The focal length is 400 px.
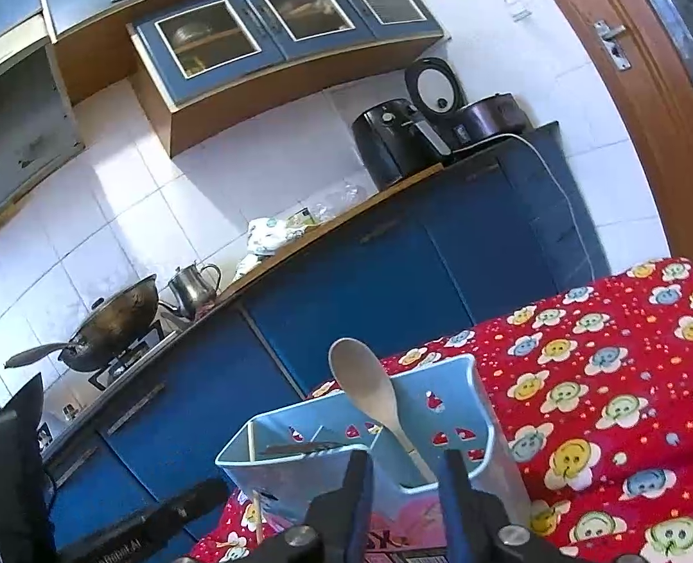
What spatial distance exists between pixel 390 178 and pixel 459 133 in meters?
0.334

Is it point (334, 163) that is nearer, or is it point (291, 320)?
point (291, 320)

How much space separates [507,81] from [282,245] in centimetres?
113.4

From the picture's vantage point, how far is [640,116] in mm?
932

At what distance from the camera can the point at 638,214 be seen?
1129 millimetres

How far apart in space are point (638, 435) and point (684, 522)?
0.077 m

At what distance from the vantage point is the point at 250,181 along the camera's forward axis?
4.310 ft

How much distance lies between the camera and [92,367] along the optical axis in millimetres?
800

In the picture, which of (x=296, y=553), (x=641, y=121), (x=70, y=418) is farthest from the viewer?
(x=641, y=121)

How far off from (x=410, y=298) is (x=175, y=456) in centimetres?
62.3

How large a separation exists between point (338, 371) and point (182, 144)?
1204 millimetres

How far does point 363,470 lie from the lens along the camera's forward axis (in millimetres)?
103

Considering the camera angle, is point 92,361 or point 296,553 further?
point 92,361

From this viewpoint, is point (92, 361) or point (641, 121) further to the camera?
point (641, 121)

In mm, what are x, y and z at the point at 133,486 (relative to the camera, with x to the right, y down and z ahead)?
(-435, 367, 615)

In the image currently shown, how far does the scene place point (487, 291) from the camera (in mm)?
1027

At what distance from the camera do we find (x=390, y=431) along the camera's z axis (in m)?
0.225

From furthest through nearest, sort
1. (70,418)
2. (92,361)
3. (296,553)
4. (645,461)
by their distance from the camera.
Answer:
1. (92,361)
2. (70,418)
3. (645,461)
4. (296,553)

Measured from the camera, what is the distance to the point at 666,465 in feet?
0.521

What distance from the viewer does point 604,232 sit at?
128.4 cm

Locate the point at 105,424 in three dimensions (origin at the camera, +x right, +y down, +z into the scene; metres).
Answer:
(-0.471, 0.239, 0.616)

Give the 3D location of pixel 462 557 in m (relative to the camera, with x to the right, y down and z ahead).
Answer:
(0.022, 0.054, 0.062)

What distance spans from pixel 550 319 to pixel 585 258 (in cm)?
109.3
